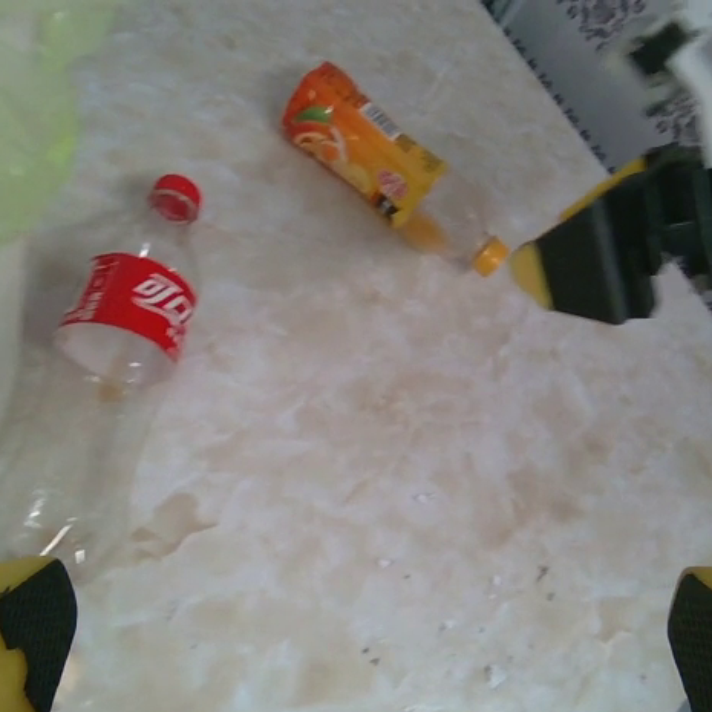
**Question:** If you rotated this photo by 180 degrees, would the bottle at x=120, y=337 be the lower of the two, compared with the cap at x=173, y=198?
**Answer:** no

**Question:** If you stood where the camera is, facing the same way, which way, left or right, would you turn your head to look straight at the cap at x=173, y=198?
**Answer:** left

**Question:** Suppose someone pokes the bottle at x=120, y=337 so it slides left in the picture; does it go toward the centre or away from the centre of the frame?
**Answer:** away from the centre

